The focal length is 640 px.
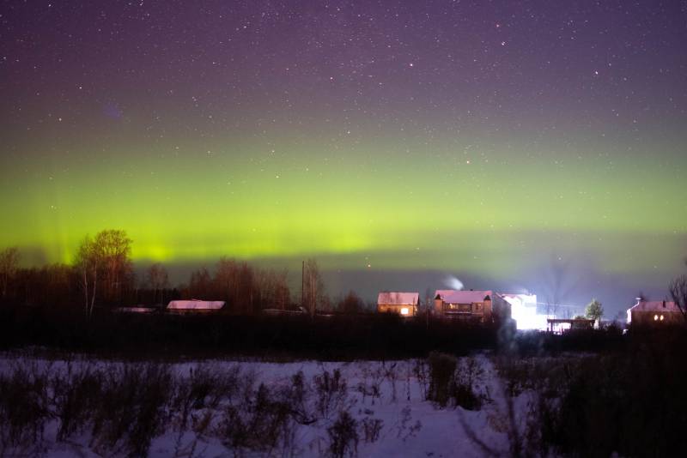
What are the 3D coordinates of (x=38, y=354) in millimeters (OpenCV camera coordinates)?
(-13784, 5680, 28812)

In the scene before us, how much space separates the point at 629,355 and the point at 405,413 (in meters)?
4.91

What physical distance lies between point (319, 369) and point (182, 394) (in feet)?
40.8

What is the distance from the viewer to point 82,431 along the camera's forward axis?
9.68 m

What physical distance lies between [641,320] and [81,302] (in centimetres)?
5260

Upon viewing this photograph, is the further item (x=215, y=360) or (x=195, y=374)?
(x=215, y=360)

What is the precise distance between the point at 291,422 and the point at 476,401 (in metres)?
4.54

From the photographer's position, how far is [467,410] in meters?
13.3

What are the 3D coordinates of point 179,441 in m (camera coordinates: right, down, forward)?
(-2.38, 3.09, 9.27)

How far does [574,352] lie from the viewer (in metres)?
36.6

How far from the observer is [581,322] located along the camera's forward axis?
200 ft

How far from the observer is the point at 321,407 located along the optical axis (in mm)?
12391

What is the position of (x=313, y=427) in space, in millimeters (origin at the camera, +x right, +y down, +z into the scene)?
(-516, 3461, 11109)

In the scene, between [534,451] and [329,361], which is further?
[329,361]

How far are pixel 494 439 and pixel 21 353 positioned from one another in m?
26.2

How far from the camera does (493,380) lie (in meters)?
17.5

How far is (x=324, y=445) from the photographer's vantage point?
9.82 m

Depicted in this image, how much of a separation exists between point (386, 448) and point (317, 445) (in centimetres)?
106

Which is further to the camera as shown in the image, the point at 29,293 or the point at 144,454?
the point at 29,293

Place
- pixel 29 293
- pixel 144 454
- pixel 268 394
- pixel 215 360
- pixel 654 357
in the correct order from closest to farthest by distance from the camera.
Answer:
pixel 654 357, pixel 144 454, pixel 268 394, pixel 215 360, pixel 29 293

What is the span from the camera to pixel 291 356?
31.8m

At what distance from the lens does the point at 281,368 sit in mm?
23672

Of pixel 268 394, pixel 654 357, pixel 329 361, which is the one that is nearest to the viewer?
pixel 654 357
